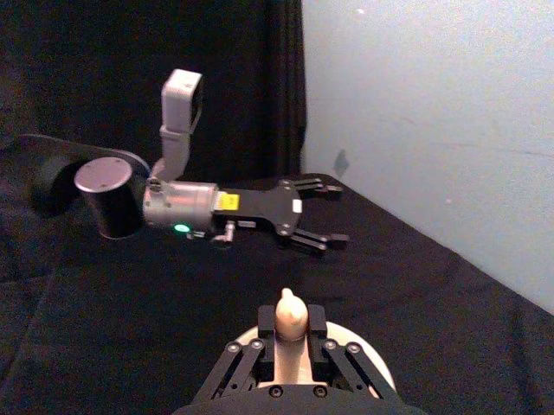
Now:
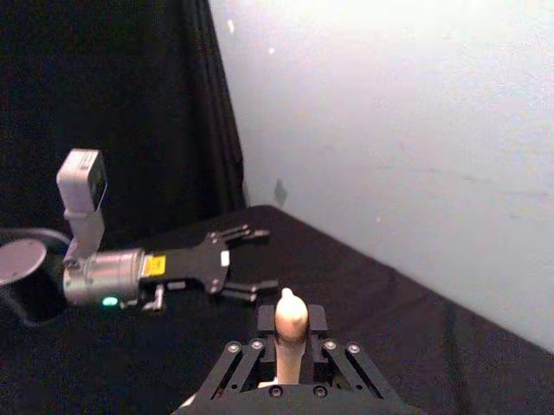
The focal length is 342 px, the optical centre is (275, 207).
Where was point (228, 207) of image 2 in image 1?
[283, 171]
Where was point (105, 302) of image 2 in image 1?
[177, 228]
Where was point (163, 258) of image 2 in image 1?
[236, 196]
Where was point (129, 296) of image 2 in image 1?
[201, 225]
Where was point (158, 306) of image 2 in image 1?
[229, 239]
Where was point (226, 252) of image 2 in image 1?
[298, 201]
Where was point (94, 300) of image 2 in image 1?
[169, 224]
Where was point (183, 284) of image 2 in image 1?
[253, 224]
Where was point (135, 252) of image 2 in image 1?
[211, 186]
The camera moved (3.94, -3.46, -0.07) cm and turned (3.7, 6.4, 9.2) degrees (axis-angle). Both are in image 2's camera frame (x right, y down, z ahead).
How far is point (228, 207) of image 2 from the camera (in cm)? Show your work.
Same point in image 1: (283, 171)
Lens distortion: small
Without the rotation = (283, 171) rotated by (-3.7, -6.4, -9.2) degrees = (241, 195)
Parallax in x = 241 - 228 = 13 px
Pixels from centre = 241 - 275 = -34 px
Depth = (focal length * move right - pixels from centre * move ahead) / parallax = (342 * 3.94 - (-34) * (-0.07)) / 13 = (1347.48 - 2.38) / 13 = 1345.1 / 13 = 103.5 cm
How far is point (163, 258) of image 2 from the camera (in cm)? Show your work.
Same point in image 1: (236, 196)
Lens distortion: small
Without the rotation = (236, 196) rotated by (-3.7, -6.4, -9.2) degrees = (197, 228)
Parallax in x = 197 - 163 = 34 px
Pixels from centre = 197 - 275 = -78 px
Depth = (focal length * move right - pixels from centre * move ahead) / parallax = (342 * 3.94 - (-78) * (-0.07)) / 34 = (1347.48 - 5.46) / 34 = 1342.02 / 34 = 39.5 cm
